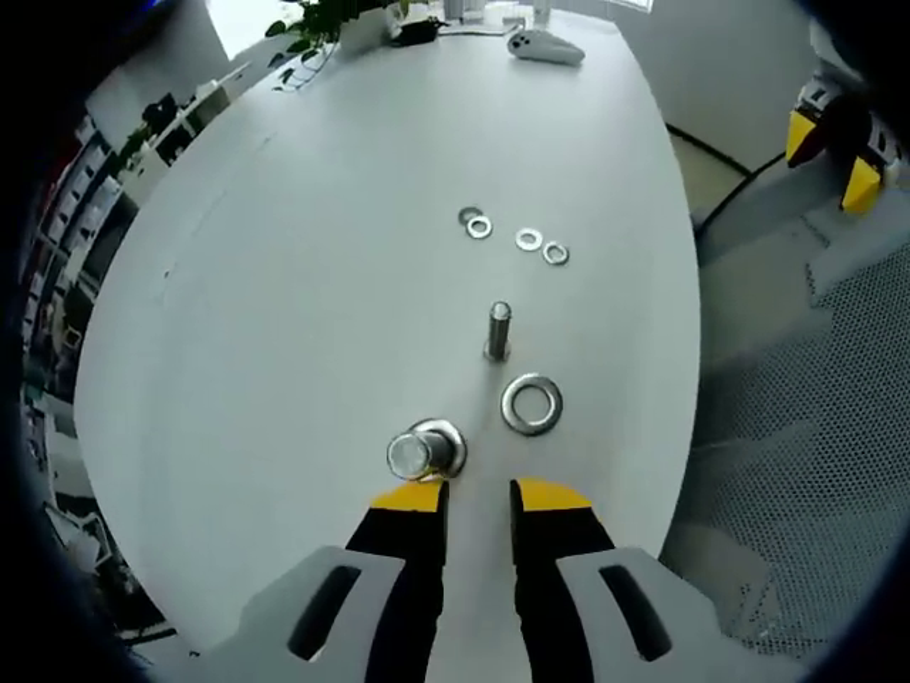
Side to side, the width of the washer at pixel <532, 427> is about 38 millimeters.
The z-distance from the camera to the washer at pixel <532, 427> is 172 millimeters.
